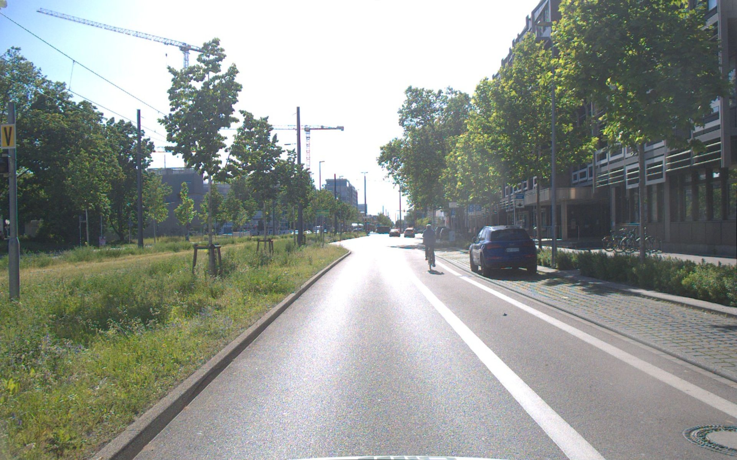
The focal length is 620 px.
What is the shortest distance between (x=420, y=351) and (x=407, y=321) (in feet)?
9.55

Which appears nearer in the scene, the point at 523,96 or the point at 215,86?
the point at 215,86

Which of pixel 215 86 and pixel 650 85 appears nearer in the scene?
pixel 650 85

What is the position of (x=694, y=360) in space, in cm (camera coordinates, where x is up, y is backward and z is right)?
(-155, -752, 389)

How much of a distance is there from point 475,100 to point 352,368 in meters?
32.8

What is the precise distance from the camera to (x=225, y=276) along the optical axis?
1586 cm

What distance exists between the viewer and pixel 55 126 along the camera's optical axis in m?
59.6

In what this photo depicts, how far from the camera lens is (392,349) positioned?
8.37 meters

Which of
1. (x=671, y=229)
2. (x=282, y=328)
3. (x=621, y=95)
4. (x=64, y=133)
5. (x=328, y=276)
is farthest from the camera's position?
(x=64, y=133)

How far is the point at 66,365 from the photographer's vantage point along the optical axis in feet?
19.7

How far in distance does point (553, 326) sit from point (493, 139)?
1721 centimetres

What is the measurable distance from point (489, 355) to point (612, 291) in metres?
8.38

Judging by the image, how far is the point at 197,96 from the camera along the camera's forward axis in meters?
15.7

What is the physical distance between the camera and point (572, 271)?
2097 cm

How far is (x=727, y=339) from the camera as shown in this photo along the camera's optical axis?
28.5ft

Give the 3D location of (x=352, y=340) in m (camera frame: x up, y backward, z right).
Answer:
(-1.59, -9.07, -0.32)

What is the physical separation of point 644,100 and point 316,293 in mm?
9368

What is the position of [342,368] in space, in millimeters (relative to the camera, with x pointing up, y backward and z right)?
(-1579, -7218, -371)

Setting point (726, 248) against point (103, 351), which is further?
point (726, 248)

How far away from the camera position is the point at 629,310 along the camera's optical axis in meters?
12.3

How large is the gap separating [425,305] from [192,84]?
8.22 meters

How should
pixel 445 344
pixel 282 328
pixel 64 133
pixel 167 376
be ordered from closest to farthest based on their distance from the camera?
pixel 167 376 → pixel 445 344 → pixel 282 328 → pixel 64 133

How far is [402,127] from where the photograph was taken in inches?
2754
